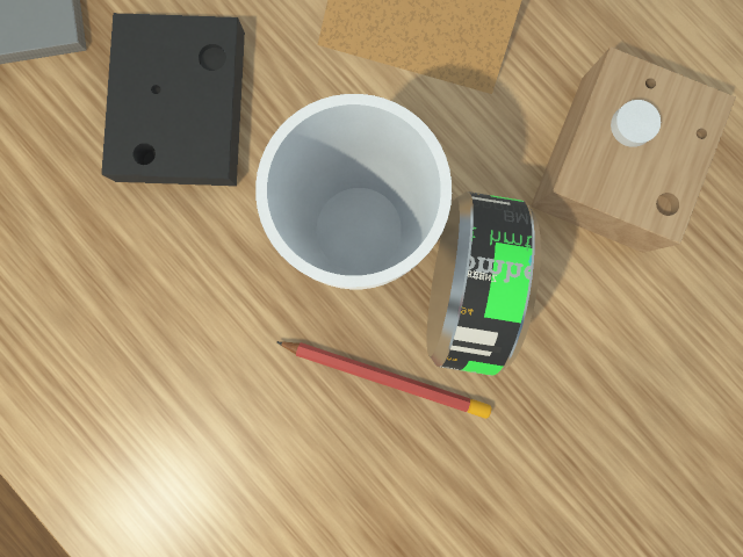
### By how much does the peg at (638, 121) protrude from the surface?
about 0.7 cm

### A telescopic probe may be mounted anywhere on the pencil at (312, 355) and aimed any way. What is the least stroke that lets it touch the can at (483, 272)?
about 2.5 cm

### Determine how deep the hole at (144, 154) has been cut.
about 1.3 cm

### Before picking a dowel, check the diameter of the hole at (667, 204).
about 1.2 cm

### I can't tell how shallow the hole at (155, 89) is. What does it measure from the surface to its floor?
about 0.3 cm

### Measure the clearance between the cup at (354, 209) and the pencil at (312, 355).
about 4.1 cm

